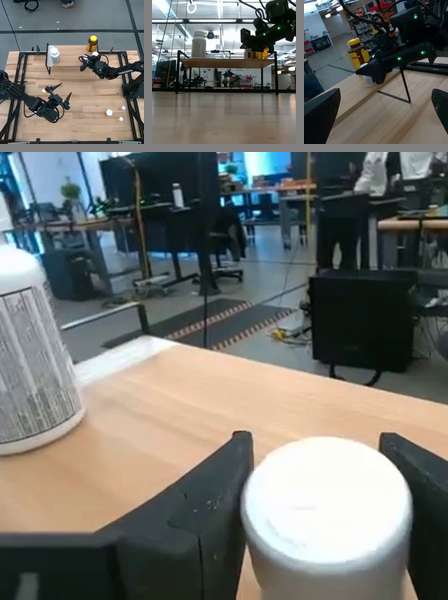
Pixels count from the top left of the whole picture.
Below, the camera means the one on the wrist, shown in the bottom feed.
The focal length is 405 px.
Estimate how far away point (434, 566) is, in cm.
7.7
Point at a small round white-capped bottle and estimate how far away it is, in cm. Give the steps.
Position in the image: (325, 504)
Opposite edges: (243, 518), (412, 518)
Size in the image = 412 - 243 = 169 px
Physical size ≈ 3.2 cm
Depth = focal length · physical size / size in the image = 405 · 3.2 / 169 = 7.7 cm
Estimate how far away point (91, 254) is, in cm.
429.7
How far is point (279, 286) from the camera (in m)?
4.210
